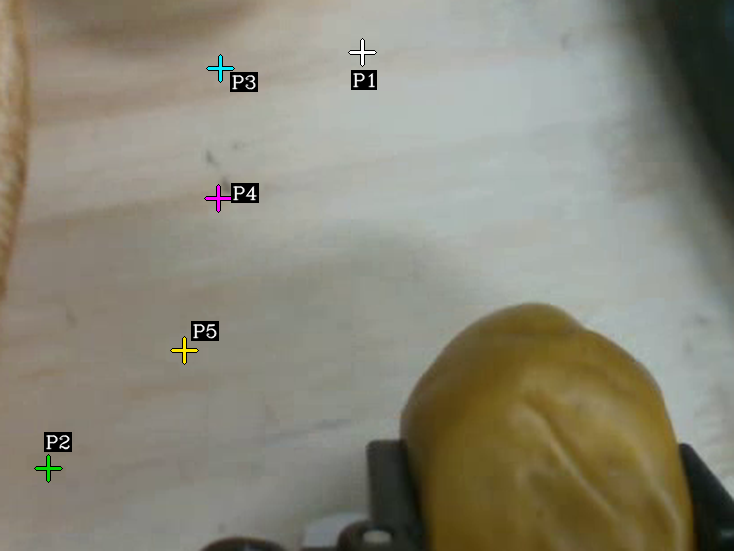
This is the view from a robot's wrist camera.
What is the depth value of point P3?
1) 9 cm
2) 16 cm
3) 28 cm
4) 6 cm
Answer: 3) 28 cm
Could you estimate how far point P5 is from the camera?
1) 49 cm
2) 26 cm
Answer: 2) 26 cm
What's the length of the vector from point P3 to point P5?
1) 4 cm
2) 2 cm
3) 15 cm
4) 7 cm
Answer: 4) 7 cm
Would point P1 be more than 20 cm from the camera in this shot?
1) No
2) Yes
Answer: 2) Yes
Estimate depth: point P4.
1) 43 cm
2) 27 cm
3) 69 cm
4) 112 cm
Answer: 2) 27 cm
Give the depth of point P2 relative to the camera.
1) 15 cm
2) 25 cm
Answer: 2) 25 cm
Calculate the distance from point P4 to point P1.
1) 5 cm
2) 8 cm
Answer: 1) 5 cm
